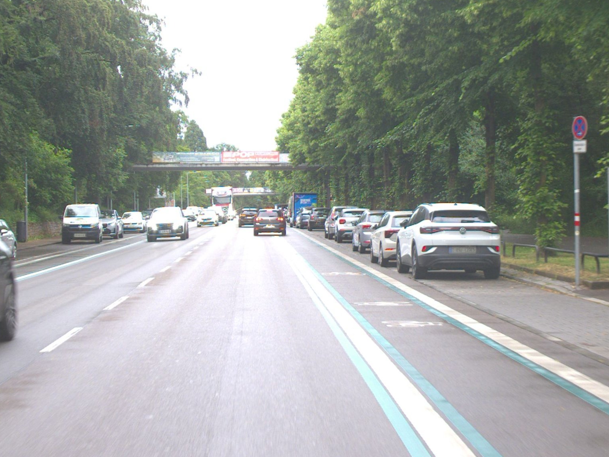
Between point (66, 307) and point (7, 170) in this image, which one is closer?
point (66, 307)

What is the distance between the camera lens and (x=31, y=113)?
2229 inches

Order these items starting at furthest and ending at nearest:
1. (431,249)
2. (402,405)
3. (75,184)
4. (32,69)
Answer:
1. (75,184)
2. (32,69)
3. (431,249)
4. (402,405)

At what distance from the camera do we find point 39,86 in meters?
57.6

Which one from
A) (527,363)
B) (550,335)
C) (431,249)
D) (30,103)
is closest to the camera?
(527,363)

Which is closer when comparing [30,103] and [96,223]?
[30,103]

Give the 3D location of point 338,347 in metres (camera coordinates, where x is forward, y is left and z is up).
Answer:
(14.87, -0.37, -1.28)

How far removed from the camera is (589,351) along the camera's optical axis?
48.9 feet

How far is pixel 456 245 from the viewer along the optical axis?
2857 centimetres

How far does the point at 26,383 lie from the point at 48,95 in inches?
1955

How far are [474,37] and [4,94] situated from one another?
26.1 meters

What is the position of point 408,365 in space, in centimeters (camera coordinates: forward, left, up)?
(1322, -100, -132)

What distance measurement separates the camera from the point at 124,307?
2060 centimetres

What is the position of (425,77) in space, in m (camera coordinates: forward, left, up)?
(48.96, -4.31, 5.34)

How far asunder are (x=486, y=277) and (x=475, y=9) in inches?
256

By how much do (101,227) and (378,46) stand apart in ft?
76.8

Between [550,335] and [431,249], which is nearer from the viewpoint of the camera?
[550,335]

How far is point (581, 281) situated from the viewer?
84.9 feet

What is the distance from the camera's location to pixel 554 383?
1178cm

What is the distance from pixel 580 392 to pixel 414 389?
1.36 m

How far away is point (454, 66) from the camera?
40.1 m

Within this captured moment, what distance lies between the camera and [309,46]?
67.5 m

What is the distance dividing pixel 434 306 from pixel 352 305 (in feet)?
4.14
